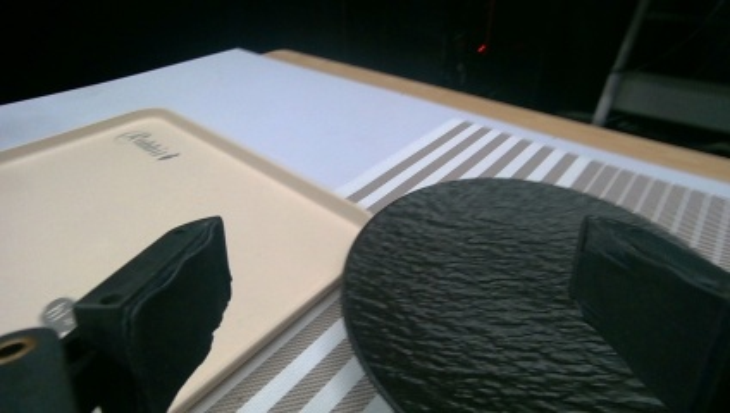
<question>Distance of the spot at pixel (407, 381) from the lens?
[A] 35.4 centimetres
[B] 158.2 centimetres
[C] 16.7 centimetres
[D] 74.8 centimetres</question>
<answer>[C] 16.7 centimetres</answer>
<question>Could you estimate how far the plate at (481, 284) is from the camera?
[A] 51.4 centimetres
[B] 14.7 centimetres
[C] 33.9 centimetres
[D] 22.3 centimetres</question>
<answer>[D] 22.3 centimetres</answer>
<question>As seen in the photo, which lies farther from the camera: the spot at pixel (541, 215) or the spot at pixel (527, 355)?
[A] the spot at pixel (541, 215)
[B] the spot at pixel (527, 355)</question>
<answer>[A] the spot at pixel (541, 215)</answer>
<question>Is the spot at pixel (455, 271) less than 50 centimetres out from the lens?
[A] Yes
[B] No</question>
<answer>[A] Yes</answer>
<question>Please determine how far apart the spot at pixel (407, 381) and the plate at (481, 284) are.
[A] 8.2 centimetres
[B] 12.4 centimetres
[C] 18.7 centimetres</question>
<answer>[A] 8.2 centimetres</answer>
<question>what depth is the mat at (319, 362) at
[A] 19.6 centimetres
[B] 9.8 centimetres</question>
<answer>[A] 19.6 centimetres</answer>
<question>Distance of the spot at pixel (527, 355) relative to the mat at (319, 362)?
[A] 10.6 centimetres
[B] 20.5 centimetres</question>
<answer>[A] 10.6 centimetres</answer>
